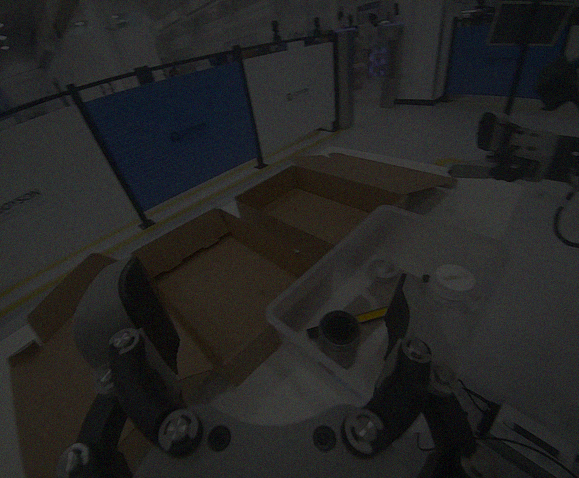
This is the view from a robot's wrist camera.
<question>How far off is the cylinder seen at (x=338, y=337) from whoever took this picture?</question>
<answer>0.30 m</answer>
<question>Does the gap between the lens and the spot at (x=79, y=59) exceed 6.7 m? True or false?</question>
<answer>false</answer>
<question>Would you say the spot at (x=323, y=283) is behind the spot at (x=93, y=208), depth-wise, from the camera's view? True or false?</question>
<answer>false</answer>
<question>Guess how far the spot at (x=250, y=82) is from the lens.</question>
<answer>2.55 m</answer>
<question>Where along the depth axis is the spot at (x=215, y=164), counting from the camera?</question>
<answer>2.65 m</answer>
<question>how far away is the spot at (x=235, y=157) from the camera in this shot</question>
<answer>2.78 m</answer>
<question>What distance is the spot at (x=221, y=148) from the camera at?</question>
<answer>2.62 m</answer>
